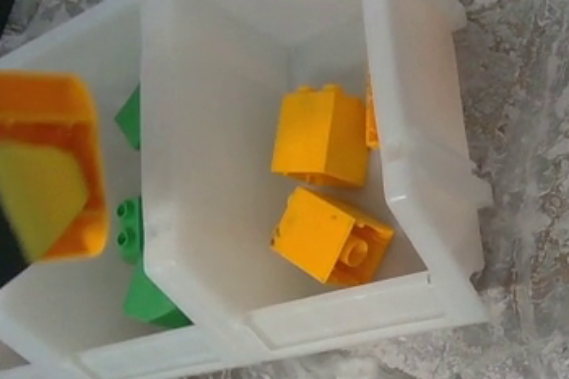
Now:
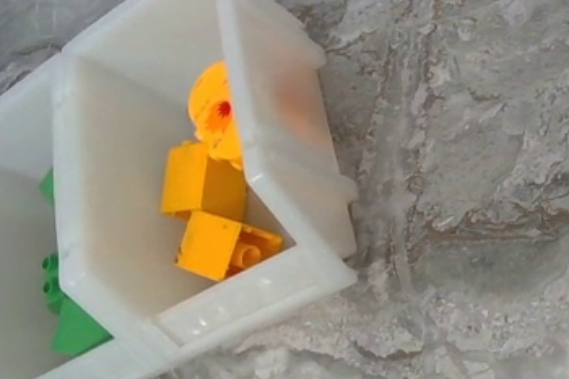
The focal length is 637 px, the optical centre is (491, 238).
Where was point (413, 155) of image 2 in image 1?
[553, 167]
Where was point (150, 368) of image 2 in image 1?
[231, 362]
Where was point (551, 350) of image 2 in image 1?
out of view
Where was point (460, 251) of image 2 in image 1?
out of view
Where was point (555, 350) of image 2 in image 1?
out of view
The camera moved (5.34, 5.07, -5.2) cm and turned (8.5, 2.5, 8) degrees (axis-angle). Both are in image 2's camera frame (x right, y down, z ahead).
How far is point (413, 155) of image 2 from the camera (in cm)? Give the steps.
In image 1: (553, 167)
Lens distortion: small
Without the rotation = (553, 167) rotated by (-8.5, -2.5, -8) degrees = (521, 256)
Shift in x = 521 - 413 = 108 px
Pixels from centre = 521 - 491 = 30 px
Depth = (focal length * move right - pixels from centre * move ahead) / shift = (637 * 5.34 - 30 * (-5.2)) / 108 = (3401.58 - (-156)) / 108 = 3557.58 / 108 = 32.9 cm
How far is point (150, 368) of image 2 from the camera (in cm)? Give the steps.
In image 1: (231, 362)
Lens distortion: small
Without the rotation = (231, 362) rotated by (-8.5, -2.5, -8) degrees = (213, 507)
Shift in y = 507 - 368 = 139 px
Pixels from centre = 507 - 238 = 269 px
Depth = (focal length * move down - pixels from centre * move ahead) / shift = (637 * 5.07 - 269 * (-5.2)) / 139 = (3229.59 - (-1398.8)) / 139 = 4628.39 / 139 = 33.3 cm
